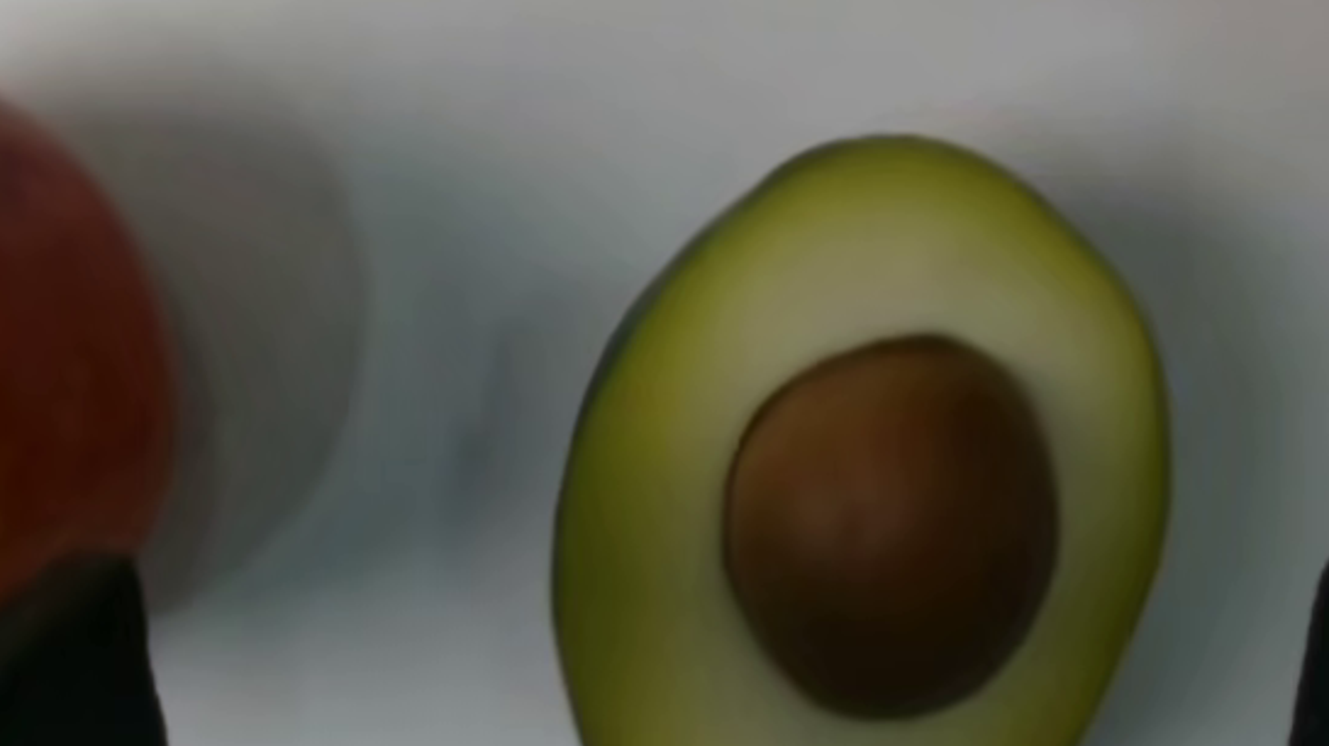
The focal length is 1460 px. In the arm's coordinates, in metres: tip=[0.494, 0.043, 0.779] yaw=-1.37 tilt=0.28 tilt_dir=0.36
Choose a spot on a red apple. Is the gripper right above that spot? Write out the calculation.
Red apple: at (23, 349)
Spot straight below the gripper: (714, 492)
Gap right in the image ≈ -0.065 m
Gap up in the image ≈ 0.017 m
Image right, in the arm's axes = (cos(yaw), sin(yaw)) = (cos(-1.37), sin(-1.37)) = (0.199, -0.980)
Image up, in the arm's axes = (-sin(yaw), cos(yaw)) = (0.980, 0.199)
Move = gap right × image right + gap up × image up = -0.065 × (0.199, -0.980) + 0.017 × (0.980, 0.199) = (0.004, 0.067) m
Target = tip + move = (0.494, 0.043) + (0.004, 0.067) = (0.498, 0.110) m
Length of the move = √(0.004² + 0.067²) = 0.067 m
Lined up (within 0.02 m)? 0.067 ≥ 0.02, so no
